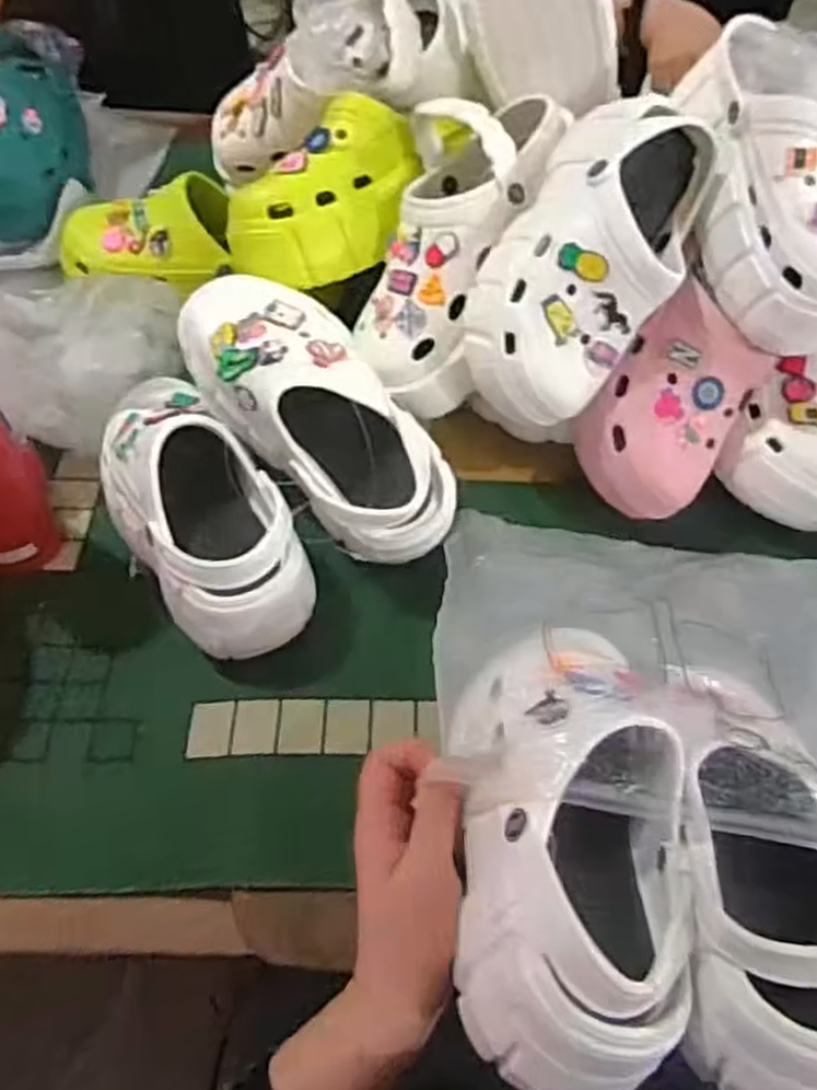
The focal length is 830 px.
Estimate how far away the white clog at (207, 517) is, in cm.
60.4
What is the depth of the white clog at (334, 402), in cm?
61.3
